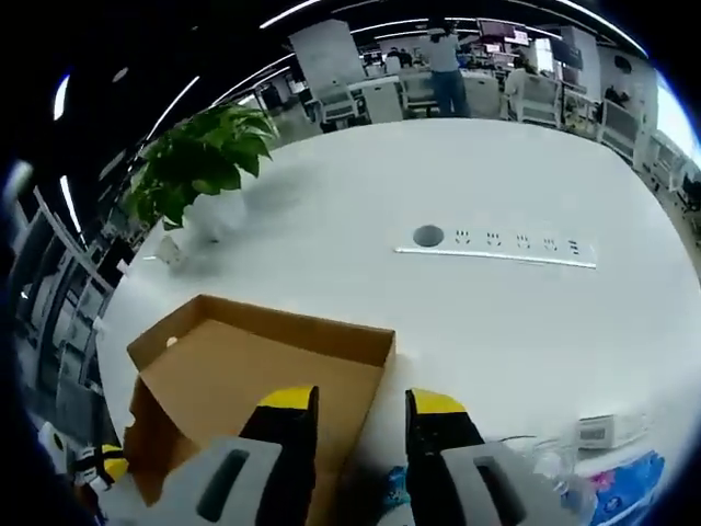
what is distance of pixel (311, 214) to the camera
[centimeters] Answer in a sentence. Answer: Relative to the camera, pixel (311, 214) sits at a depth of 40.5 centimeters.
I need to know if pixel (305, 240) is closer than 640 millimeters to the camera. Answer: yes
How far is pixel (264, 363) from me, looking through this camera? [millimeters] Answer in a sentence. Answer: Looking through the camera, pixel (264, 363) is about 216 millimeters away.
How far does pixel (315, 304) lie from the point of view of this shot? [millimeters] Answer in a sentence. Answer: Pixel (315, 304) appears at a camera distance of 278 millimeters.
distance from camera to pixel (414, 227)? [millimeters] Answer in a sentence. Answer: Looking through the camera, pixel (414, 227) is about 310 millimeters away.
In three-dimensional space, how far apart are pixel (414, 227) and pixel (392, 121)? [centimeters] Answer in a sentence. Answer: The actual distance between pixel (414, 227) and pixel (392, 121) is close to 280.0 centimeters.
